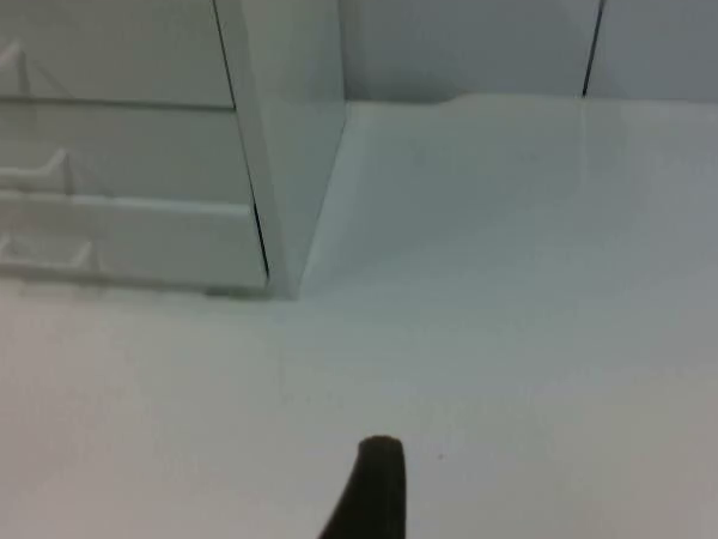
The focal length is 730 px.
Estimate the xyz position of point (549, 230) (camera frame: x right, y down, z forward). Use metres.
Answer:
(0.158, -0.032, 0.606)

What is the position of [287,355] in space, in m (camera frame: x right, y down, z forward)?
(-0.052, 0.063, 0.530)

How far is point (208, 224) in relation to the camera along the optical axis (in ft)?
1.68

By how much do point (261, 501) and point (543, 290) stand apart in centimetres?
26.2

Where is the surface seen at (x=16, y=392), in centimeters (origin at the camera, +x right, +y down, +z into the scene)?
(-24.4, 8.7, 52.2)

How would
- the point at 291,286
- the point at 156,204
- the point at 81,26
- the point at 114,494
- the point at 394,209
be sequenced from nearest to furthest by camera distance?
the point at 81,26 < the point at 114,494 < the point at 156,204 < the point at 291,286 < the point at 394,209

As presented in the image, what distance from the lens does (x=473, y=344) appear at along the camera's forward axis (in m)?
0.53

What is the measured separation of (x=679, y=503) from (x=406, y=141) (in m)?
0.41

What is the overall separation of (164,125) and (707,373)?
390 millimetres

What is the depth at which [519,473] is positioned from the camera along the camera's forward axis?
44.9 centimetres

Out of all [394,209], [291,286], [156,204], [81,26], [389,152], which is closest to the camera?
[81,26]

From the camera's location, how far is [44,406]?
0.51m

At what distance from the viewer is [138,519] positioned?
17.49 inches

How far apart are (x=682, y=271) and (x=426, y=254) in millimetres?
196

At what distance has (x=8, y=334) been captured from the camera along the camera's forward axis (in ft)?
1.84

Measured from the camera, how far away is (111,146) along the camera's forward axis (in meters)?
0.47

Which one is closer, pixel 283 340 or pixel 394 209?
pixel 283 340

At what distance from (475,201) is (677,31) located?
0.805 ft

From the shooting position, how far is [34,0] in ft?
1.33

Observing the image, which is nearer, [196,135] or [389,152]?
[196,135]

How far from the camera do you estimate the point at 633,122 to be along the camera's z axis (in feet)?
2.31

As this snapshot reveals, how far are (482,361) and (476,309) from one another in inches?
1.94
